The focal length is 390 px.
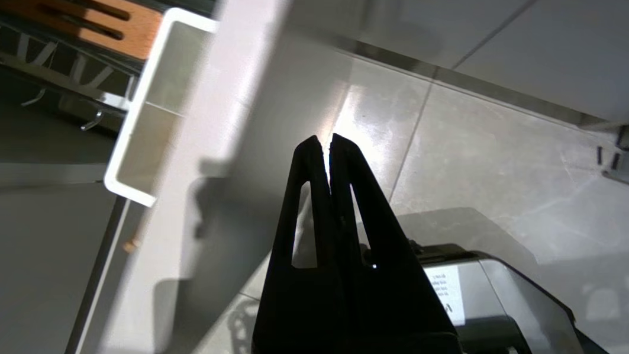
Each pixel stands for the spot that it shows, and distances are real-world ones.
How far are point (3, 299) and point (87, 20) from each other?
0.274 metres

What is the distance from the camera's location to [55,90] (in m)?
0.412

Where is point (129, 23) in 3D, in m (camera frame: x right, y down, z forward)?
(-0.180, -0.148, 0.356)

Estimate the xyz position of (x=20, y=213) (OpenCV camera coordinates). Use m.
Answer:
(-0.260, 0.033, 0.322)

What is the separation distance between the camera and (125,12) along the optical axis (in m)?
0.358

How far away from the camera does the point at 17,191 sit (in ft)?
1.033

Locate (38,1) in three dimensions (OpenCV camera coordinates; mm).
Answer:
(-279, -177, 365)

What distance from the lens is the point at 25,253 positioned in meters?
0.342

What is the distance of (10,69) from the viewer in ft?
1.276

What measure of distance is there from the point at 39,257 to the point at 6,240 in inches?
2.13

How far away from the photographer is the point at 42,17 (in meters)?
0.367

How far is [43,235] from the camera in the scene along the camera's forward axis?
360mm

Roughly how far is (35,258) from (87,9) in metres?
0.251

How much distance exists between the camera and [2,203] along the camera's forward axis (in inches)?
11.89

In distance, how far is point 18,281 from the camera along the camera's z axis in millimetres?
344
